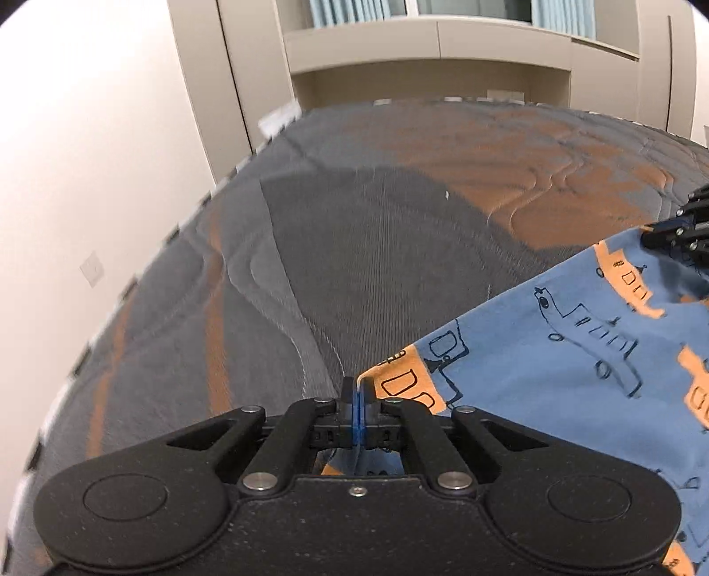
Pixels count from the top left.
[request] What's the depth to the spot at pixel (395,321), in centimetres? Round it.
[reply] 24
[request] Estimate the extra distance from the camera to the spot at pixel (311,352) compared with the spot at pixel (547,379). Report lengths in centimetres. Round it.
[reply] 6
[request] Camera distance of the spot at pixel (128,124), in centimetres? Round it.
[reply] 97
